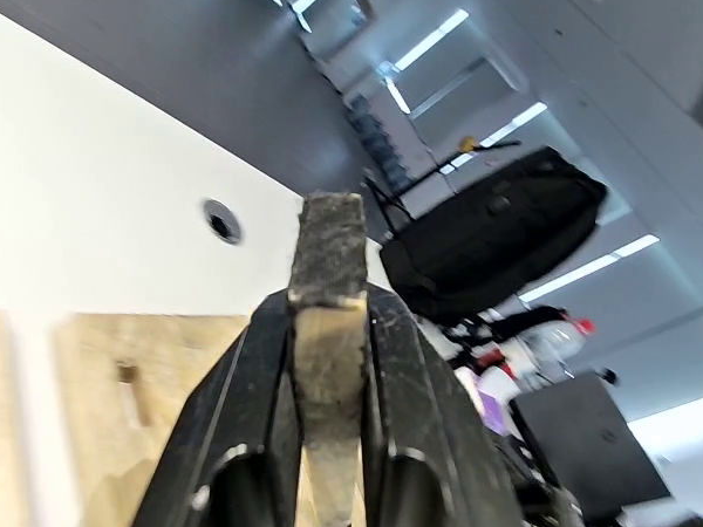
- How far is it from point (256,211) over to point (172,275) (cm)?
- 18.9 cm
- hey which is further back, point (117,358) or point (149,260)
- point (149,260)
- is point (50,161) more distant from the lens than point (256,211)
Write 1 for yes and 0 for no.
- 0
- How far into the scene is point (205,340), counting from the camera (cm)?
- 25.0 cm
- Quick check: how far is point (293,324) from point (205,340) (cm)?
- 21.8 cm
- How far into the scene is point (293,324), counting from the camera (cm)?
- 5.9 cm
